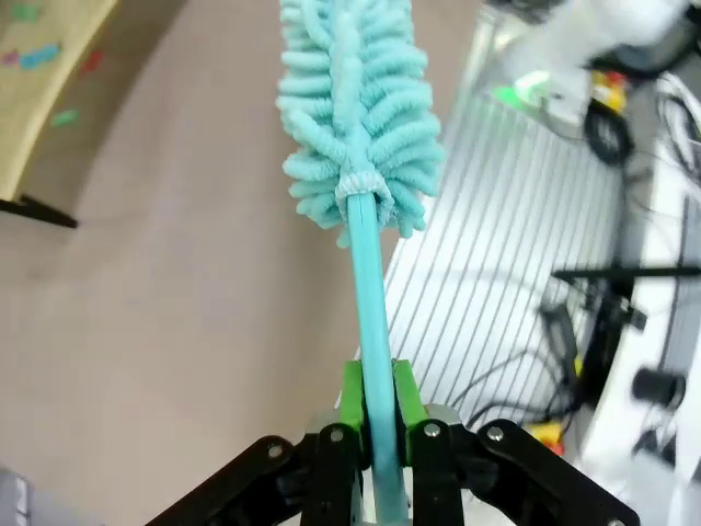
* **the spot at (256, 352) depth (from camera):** 46.8 centimetres
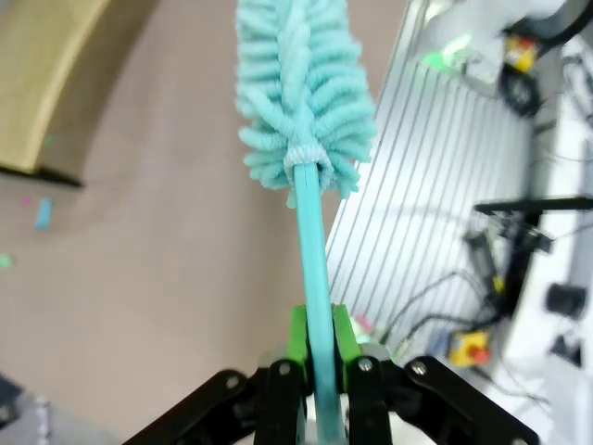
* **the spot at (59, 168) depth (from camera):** 44.1 centimetres
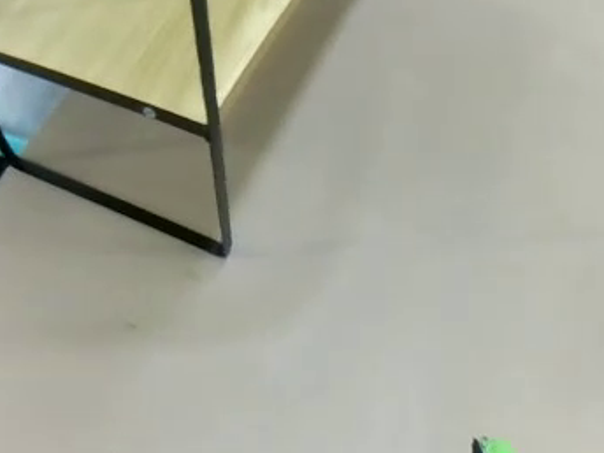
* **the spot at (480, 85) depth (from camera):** 56.3 centimetres
